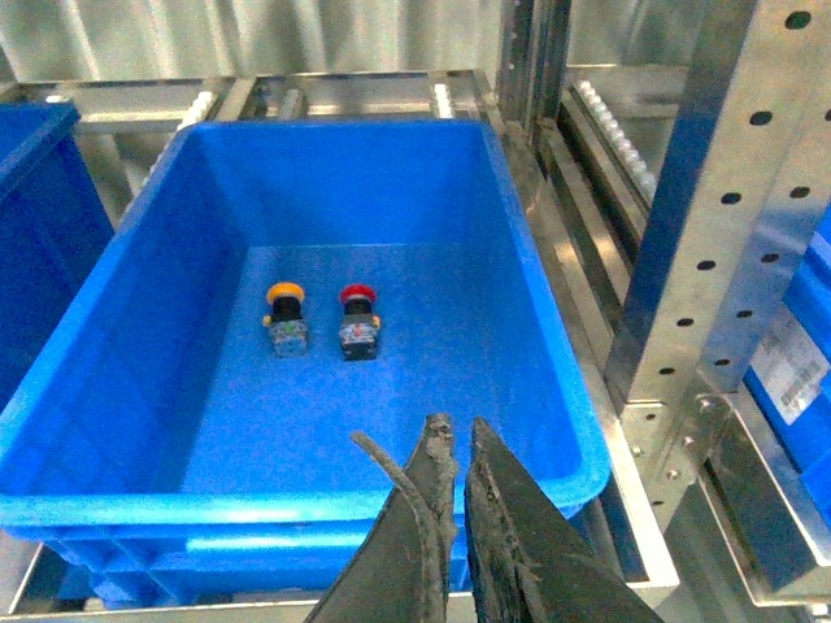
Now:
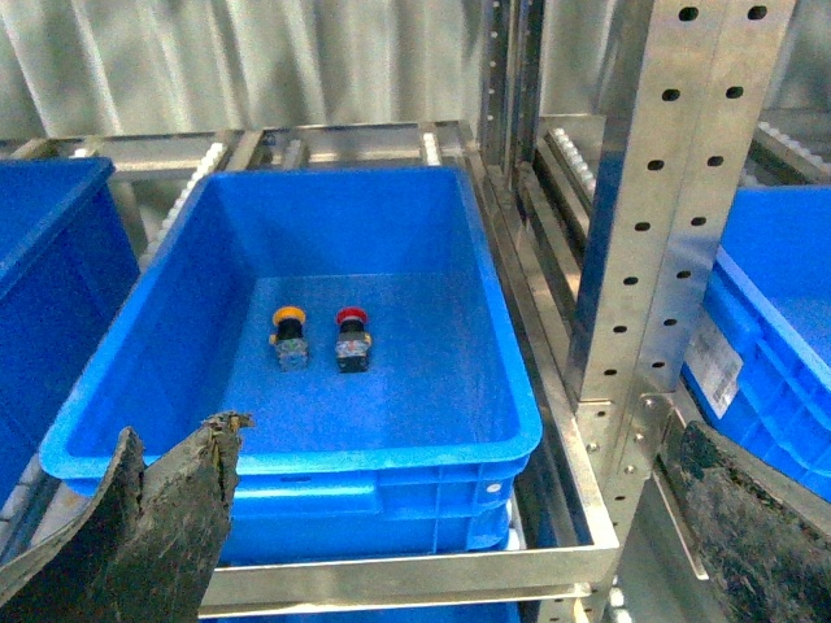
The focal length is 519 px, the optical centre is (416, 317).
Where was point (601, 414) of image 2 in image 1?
[650, 417]
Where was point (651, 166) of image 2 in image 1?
[754, 120]
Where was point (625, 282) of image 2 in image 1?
[699, 266]
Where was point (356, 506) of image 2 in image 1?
hidden
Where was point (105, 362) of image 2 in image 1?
[54, 362]
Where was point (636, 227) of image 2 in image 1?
[723, 200]
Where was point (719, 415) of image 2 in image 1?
[789, 421]
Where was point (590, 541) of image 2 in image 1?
[643, 575]
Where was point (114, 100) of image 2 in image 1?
[91, 41]
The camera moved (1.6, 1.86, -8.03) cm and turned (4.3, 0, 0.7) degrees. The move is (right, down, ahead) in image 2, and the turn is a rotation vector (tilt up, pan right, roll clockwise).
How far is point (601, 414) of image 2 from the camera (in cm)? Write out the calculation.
In image 1: (650, 417)
Lens distortion: small
Corrected for the turn = (650, 417) rotated by (-4.3, 0, -0.7) degrees = (656, 455)
Shift in x = 656 - 601 = 55 px
Pixels from centre = 656 - 416 = 240 px
Depth = (focal length * move right - pixels from centre * move ahead) / shift = (519 * 1.6 - 240 * (-8.03)) / 55 = (830.4 - (-1927.2)) / 55 = 2757.6 / 55 = 50.1 cm
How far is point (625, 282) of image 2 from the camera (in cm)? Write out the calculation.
In image 1: (699, 266)
Lens distortion: small
Corrected for the turn = (699, 266) rotated by (-4.3, 0, -0.7) degrees = (697, 302)
Shift in x = 697 - 625 = 72 px
Pixels from centre = 697 - 416 = 281 px
Depth = (focal length * move right - pixels from centre * move ahead) / shift = (519 * 1.6 - 281 * (-8.03)) / 72 = (830.4 - (-2256.43)) / 72 = 3086.83 / 72 = 42.9 cm
